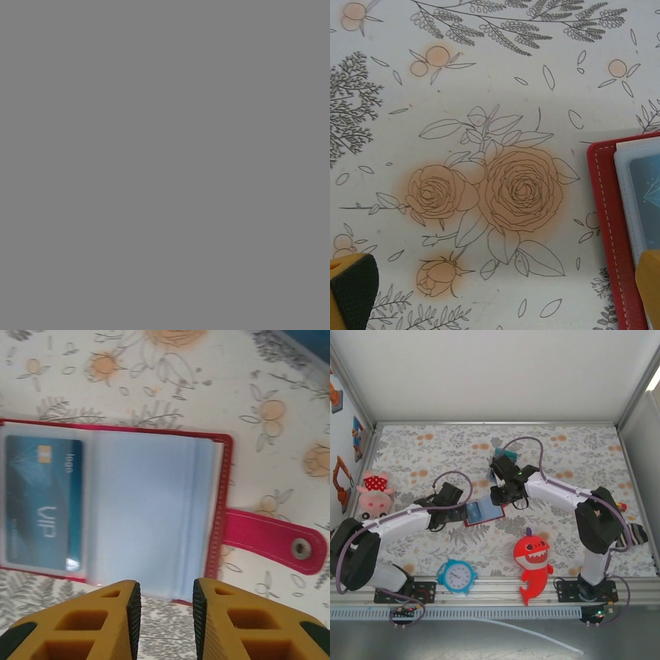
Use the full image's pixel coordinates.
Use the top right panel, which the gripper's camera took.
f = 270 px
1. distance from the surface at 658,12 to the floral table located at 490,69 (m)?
I get 0.091 m.
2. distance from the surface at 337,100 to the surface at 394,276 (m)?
I get 0.090 m.
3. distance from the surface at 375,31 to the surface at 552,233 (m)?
I get 0.133 m.
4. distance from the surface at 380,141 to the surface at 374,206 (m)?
I get 0.031 m.
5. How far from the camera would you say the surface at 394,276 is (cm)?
Roughly 12.8 cm.
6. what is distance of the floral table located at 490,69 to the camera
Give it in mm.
Its depth is about 134 mm.
